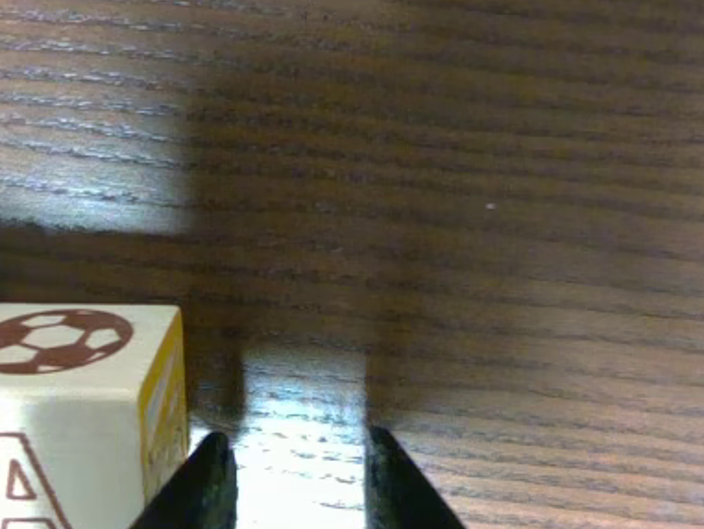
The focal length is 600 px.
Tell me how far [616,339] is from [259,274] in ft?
0.195

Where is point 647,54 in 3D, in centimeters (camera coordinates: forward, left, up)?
(9.1, -4.2, 3.0)

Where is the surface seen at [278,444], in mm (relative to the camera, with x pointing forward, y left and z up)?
(103, 13, -31)

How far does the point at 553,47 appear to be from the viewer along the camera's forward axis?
0.293 ft

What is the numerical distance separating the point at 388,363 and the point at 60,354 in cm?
5.1

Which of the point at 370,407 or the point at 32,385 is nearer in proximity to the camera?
the point at 32,385

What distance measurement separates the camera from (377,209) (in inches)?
3.67

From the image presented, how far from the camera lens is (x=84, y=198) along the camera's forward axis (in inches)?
3.46

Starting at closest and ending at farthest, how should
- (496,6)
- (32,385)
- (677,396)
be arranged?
(32,385) → (496,6) → (677,396)

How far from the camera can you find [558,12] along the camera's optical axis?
8.8 centimetres

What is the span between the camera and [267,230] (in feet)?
0.303

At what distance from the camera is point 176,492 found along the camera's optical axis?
0.070m

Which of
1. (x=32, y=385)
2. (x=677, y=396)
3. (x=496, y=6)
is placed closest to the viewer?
(x=32, y=385)

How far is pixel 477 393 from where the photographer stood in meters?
0.104

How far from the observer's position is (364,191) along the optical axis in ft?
0.302

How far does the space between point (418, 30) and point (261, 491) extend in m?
0.080

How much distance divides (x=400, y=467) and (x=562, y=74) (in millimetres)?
60

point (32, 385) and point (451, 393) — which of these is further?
point (451, 393)

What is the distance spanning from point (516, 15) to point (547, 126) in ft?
0.054

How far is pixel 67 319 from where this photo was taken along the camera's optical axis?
0.085 metres

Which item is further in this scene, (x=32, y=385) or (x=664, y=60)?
(x=664, y=60)

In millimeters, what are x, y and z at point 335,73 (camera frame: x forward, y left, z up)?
(87, 3, 28)

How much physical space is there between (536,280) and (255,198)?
4.6 cm
